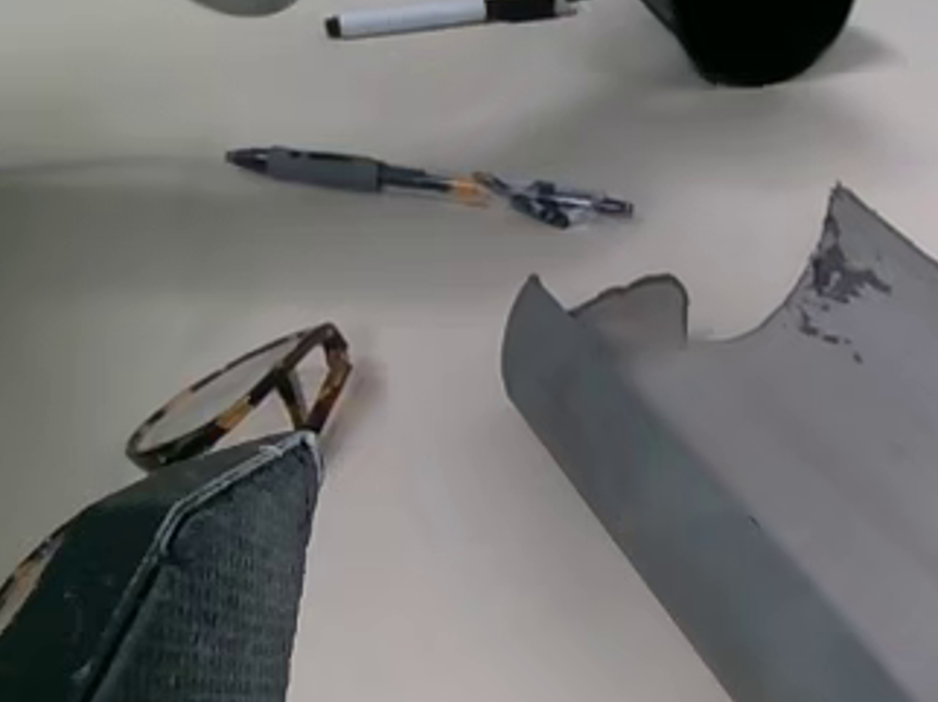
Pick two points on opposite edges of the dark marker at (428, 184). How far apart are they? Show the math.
Real span ≈ 13.6 cm
Endpoints: (232, 151), (631, 218)
Span in the image = √((631 - 232)² + (218 - 151)²) = 405 px
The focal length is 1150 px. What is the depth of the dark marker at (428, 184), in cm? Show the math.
Depth = focal length × real span / span in the image = 1150 × 13.6 / 405 = 38.6 cm
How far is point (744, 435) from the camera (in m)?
0.29
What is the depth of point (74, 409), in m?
0.28
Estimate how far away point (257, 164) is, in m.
0.38
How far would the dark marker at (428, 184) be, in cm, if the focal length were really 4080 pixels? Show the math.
Depth = focal length × real span / span in the image = 4080 × 13.6 / 405 = 137.0 cm
